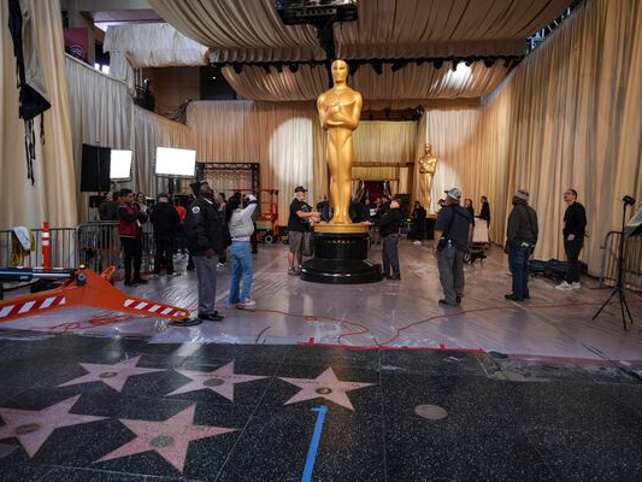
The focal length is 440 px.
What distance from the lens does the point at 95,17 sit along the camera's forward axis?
15980 millimetres

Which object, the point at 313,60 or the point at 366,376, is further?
the point at 313,60

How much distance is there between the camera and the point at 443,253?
5959 millimetres

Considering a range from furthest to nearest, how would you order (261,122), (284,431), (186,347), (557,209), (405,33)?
(261,122), (405,33), (557,209), (186,347), (284,431)

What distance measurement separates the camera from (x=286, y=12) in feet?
28.2

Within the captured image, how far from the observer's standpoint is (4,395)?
10.1 feet

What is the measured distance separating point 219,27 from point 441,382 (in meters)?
11.0

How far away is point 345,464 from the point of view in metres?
2.28

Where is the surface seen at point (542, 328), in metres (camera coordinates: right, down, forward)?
(2.51, 0.99, 4.89)

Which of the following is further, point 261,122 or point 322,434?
point 261,122

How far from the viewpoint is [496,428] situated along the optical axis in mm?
2650

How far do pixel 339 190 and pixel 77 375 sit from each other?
5.83m

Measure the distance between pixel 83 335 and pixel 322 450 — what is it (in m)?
3.23

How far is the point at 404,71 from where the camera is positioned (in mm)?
14115

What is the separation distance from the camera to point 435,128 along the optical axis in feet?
58.3

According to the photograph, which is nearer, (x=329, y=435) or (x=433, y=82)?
(x=329, y=435)

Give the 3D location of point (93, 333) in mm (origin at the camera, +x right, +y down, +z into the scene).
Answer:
(-2380, 963, 4592)

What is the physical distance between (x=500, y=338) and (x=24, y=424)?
412 centimetres

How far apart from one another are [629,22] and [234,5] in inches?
311

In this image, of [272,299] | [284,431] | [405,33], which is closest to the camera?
[284,431]

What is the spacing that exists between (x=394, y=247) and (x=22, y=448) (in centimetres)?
643

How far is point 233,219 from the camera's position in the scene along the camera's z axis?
18.6 ft

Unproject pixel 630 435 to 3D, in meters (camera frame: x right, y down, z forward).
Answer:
(1.86, 1.17, 2.59)
